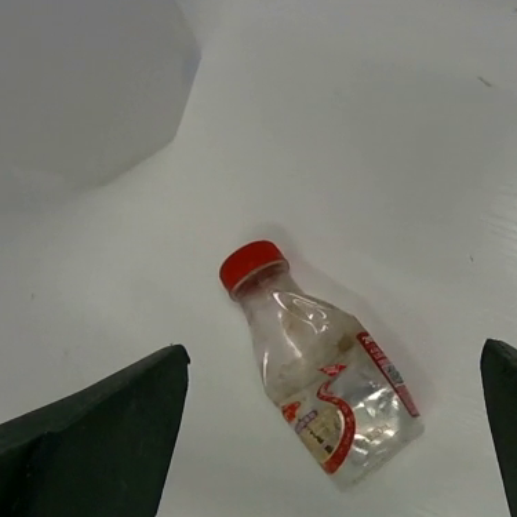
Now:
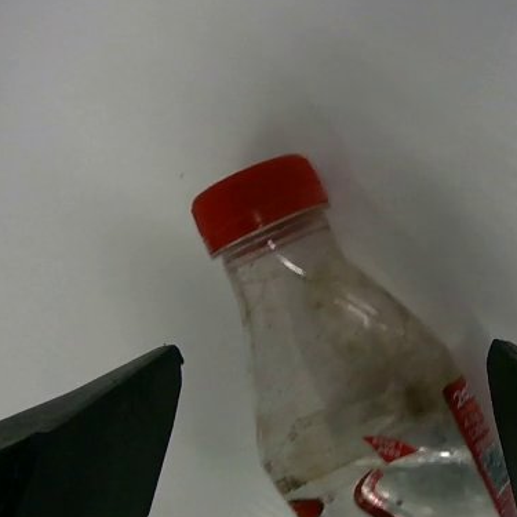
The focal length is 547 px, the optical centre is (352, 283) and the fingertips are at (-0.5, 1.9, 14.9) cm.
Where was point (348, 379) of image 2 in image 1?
[306, 342]
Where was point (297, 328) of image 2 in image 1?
[277, 324]
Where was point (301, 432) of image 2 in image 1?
[284, 372]
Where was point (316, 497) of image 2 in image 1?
[296, 400]
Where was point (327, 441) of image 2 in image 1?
[299, 374]
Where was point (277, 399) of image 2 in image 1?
[270, 358]
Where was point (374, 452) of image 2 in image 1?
[324, 374]
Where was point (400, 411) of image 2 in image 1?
[336, 352]
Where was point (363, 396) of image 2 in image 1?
[315, 348]
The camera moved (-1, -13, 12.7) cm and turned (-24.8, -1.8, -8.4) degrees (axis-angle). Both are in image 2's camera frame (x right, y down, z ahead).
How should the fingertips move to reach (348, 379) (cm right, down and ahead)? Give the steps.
Same point in image 1: (306, 342)
Lens distortion: small
With the camera's turn undone = (306, 342) rotated by (24.8, 1.8, 8.4) degrees = (331, 93)
Shift in y = 93 - 379 = -286 px
Pixels from centre = 93 - 283 = -190 px
Depth = (focal length * move down - pixels from centre * move ahead) / shift = (547 * (-13) - (-190) * 12.7) / (-286) = (-7111 - (-2413)) / (-286) = -4698 / (-286) = 16.4 cm
Right of the camera = (x - centre x) * depth / focal length = (348 - 352) * 16.4 / 547 = -0.1 cm
Down from the camera = (y - centre y) * depth / focal length = (379 - 283) * 16.4 / 547 = 2.9 cm
From the fingertips = (right, down, depth) - fingertips = (-0.1, 2.9, 16.4) - (-0.5, 1.9, 14.9) = (0.4, 1.0, 1.5) cm
Between the fingers? maybe
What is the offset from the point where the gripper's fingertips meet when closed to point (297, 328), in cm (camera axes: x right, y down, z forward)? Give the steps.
Same point in image 1: (277, 324)
Lens distortion: small
With the camera's turn undone = (277, 324) rotated by (24.8, 1.8, 8.4) degrees = (303, 68)
Shift in y = 68 - 328 = -260 px
Pixels from centre = 68 - 283 = -215 px
Depth = (focal length * move down - pixels from centre * move ahead) / shift = (547 * (-13) - (-215) * 12.7) / (-260) = (-7111 - (-2730.5)) / (-260) = -4380.5 / (-260) = 16.8 cm
Right of the camera = (x - centre x) * depth / focal length = (297 - 352) * 16.8 / 547 = -1.7 cm
Down from the camera = (y - centre y) * depth / focal length = (328 - 283) * 16.8 / 547 = 1.4 cm
From the fingertips = (right, down, depth) - fingertips = (-1.7, 1.4, 16.8) - (-0.5, 1.9, 14.9) = (-1.2, -0.5, 1.9) cm
Between the fingers? no
